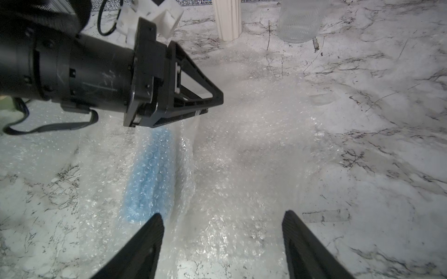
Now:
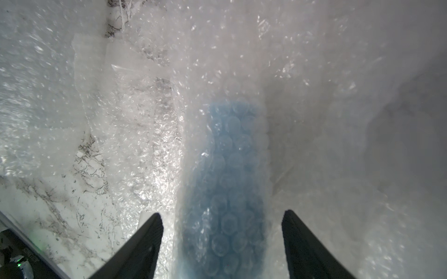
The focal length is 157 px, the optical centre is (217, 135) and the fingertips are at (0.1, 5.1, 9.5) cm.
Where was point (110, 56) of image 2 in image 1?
[102, 118]
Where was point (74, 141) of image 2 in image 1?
[58, 166]
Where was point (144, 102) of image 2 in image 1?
[117, 140]
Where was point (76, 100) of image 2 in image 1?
[76, 136]
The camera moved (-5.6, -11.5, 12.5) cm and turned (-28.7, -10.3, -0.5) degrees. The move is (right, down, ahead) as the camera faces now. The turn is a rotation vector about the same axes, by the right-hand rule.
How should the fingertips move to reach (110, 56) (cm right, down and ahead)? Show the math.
Same point in image 1: (102, 118)
Lens distortion: small, but non-square pixels can throw off triangulation
Depth ≈ 19.8 cm
Right of the camera ≈ -13.5 cm
Down from the camera ≈ -9.4 cm
Offset = (right, down, depth) - fingertips = (-13.5, -9.4, 19.8) - (0.1, 5.1, 9.5) = (-13.6, -14.5, 10.3) cm
Between the fingers? no
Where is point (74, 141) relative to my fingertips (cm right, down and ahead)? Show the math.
Same point in image 1: (58, 166)
Lens distortion: small
Corrected for the turn = (58, 166) rotated by (28.7, 10.3, 0.5) degrees = (103, 85)
Shift in y = 85 - 141 = -56 px
Pixels from centre = 85 - 135 = -50 px
Depth = (focal length × move down - pixels from centre × move ahead) / shift = (157 × (-11.5) - (-50) × 12.5) / (-56) = (-1805.5 - (-625)) / (-56) = -1180.5 / (-56) = 21.1 cm
Right of the camera = (x - centre x) × depth / focal length = (74 - 217) × 21.1 / 157 = -19.2 cm
Down from the camera = (y - centre y) × depth / focal length = (141 - 135) × 21.1 / 157 = 0.8 cm
Offset = (right, down, depth) - fingertips = (-19.2, 0.8, 21.1) - (0.1, 5.1, 9.5) = (-19.3, -4.3, 11.6) cm
Between the fingers? no
